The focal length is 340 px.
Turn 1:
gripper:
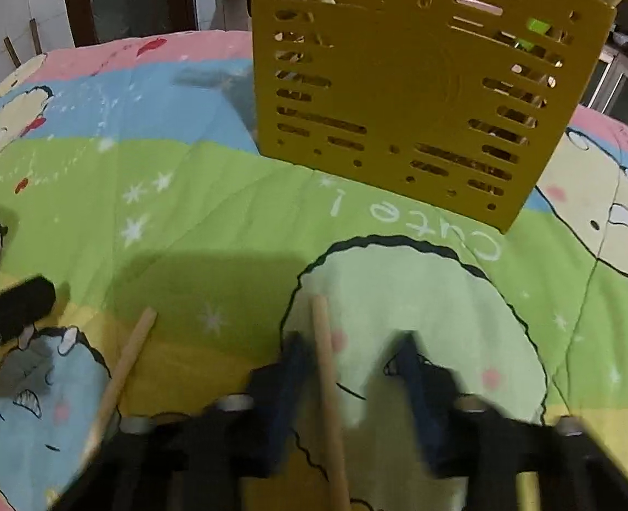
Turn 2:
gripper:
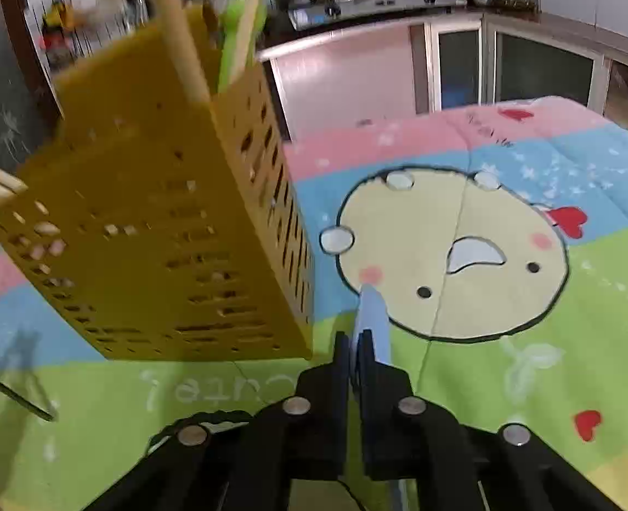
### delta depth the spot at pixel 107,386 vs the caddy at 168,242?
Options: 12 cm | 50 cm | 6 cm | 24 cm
6 cm

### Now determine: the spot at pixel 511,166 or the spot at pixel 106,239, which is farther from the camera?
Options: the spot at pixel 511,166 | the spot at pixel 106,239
the spot at pixel 511,166

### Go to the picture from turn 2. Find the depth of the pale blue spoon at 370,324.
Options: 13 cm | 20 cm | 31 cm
13 cm

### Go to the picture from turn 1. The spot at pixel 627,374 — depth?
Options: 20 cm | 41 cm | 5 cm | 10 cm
10 cm

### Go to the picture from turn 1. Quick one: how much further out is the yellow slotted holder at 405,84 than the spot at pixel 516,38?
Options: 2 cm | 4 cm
4 cm

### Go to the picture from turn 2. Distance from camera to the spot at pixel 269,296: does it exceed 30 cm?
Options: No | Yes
No

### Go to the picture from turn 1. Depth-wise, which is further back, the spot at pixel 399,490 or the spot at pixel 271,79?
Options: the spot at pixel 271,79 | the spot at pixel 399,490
the spot at pixel 271,79

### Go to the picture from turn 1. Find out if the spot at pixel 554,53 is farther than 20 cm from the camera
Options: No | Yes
No

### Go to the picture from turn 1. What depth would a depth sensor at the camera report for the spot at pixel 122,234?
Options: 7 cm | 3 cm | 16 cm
16 cm

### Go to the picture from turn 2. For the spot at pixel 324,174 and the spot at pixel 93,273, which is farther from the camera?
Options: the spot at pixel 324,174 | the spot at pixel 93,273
the spot at pixel 324,174

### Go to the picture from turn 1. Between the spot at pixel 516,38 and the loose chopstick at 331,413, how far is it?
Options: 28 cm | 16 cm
16 cm

